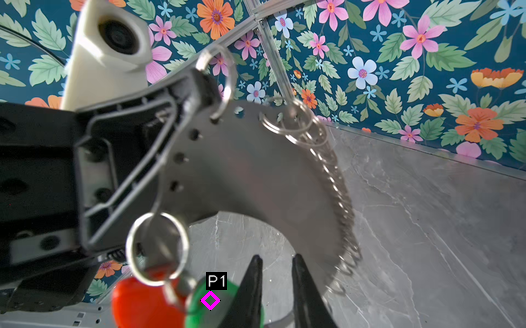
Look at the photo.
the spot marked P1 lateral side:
left
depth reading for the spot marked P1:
66 mm
